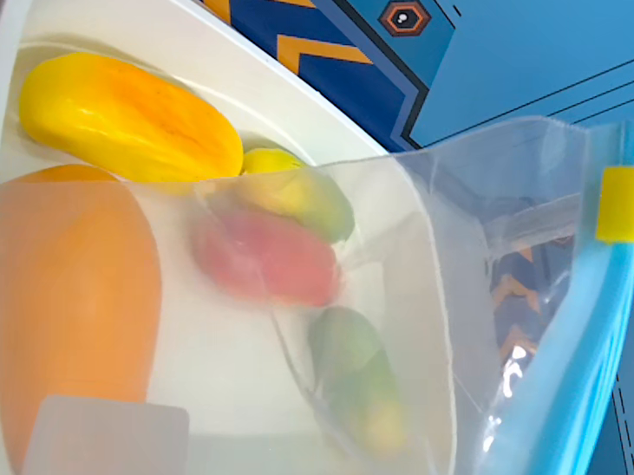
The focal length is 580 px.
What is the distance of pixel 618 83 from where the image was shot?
0.614m

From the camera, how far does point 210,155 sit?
1.337ft

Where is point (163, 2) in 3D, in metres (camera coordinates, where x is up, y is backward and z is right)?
(0.121, -0.384, -0.078)

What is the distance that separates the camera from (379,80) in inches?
24.89

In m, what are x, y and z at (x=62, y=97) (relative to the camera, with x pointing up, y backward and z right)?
(0.063, -0.358, -0.120)

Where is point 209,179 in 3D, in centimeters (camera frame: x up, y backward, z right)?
(2.9, -38.0, -5.6)

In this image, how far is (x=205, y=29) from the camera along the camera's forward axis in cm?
40.1

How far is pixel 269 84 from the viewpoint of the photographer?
1.445 feet

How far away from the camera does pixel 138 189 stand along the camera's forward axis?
1.221 feet

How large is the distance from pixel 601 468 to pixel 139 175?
27.32 inches

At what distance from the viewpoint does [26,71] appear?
36.6cm

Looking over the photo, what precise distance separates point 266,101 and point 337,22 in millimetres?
155

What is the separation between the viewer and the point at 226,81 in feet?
1.431

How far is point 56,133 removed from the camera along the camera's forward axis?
1.182ft
